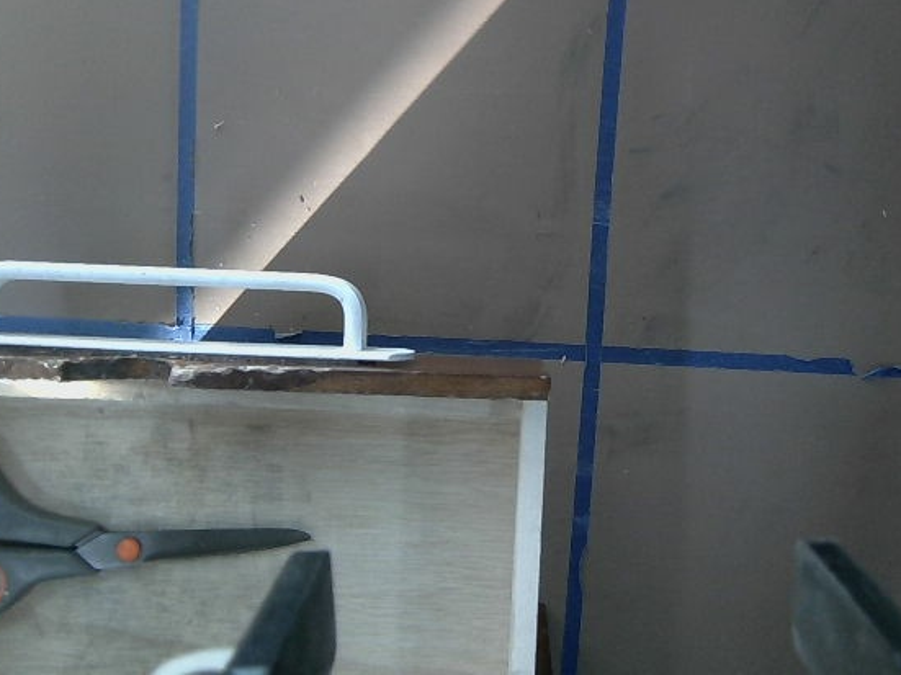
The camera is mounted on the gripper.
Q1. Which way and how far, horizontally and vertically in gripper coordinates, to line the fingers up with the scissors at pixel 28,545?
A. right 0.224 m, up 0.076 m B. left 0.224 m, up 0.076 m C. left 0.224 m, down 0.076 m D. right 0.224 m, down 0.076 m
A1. C. left 0.224 m, down 0.076 m

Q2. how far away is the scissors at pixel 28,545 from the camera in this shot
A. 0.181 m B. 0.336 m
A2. B. 0.336 m

